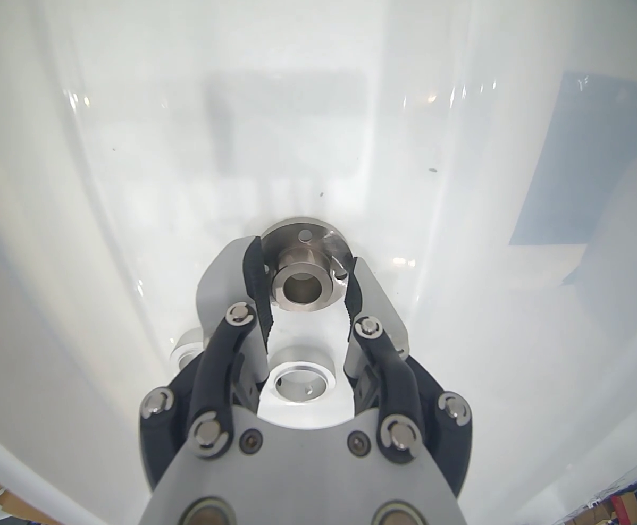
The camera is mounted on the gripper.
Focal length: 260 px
* **camera range to the flanged bushing at [305, 279]:** 0.131 metres
* **viewer distance to the point at [295, 313]:** 0.163 metres
* **depth of the point at [347, 182]:** 0.124 metres
* **larger camera distance the point at [503, 23] or the point at [150, 230]:** the point at [150, 230]
* **camera range to the point at [435, 247]:** 0.144 metres
* **viewer distance to the point at [214, 43]:** 0.094 metres
